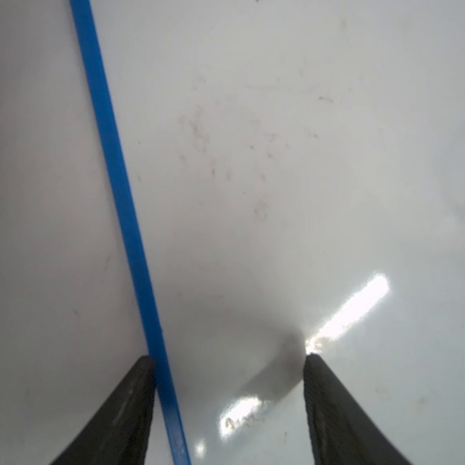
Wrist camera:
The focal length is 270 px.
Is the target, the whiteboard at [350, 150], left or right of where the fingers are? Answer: Right.
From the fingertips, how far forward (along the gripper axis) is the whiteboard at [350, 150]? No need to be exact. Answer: About 0.03 m.
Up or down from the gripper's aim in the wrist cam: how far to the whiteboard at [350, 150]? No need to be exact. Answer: 0.07 m up.
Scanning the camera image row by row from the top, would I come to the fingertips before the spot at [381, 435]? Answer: Yes.
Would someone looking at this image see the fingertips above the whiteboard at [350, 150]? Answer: No.
